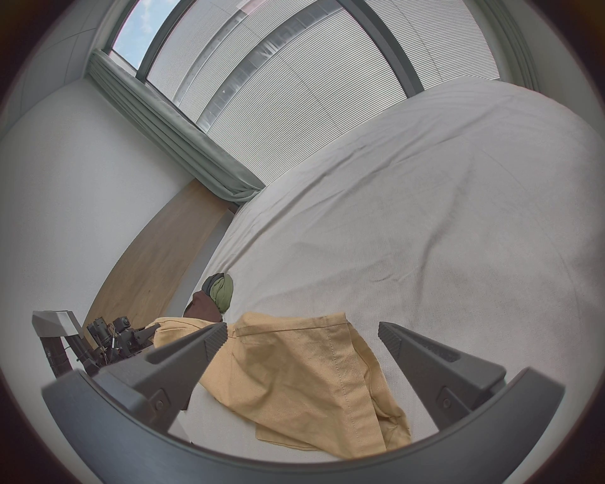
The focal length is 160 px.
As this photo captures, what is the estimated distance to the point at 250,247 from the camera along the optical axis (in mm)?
643

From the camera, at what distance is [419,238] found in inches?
8.59

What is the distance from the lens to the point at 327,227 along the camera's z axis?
0.39 metres

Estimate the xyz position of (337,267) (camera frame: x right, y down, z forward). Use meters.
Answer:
(0.064, 0.046, 0.298)

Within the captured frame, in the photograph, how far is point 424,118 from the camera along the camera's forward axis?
402 mm

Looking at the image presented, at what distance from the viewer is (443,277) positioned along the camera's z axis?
0.534ft

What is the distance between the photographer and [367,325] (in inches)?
7.80

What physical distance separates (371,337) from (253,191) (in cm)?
133.5

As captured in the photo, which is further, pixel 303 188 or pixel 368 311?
pixel 303 188

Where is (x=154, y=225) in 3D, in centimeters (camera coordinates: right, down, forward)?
(-96.0, -11.0, 83.3)

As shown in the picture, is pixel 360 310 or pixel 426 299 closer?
pixel 426 299

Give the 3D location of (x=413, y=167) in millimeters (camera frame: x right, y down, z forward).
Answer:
(258, -175, 314)

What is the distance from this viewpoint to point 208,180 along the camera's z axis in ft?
3.77

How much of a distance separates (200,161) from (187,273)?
0.84 meters

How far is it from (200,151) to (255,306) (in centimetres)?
124.1

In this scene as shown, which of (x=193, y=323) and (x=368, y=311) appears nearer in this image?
(x=368, y=311)

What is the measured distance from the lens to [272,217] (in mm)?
652

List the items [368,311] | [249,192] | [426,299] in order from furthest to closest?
1. [249,192]
2. [368,311]
3. [426,299]

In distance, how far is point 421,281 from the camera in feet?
0.60

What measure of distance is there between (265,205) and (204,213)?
60.8 centimetres

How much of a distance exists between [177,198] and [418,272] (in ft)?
4.61

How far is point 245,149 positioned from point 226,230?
0.67 m

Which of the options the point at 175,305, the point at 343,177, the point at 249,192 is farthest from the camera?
the point at 249,192
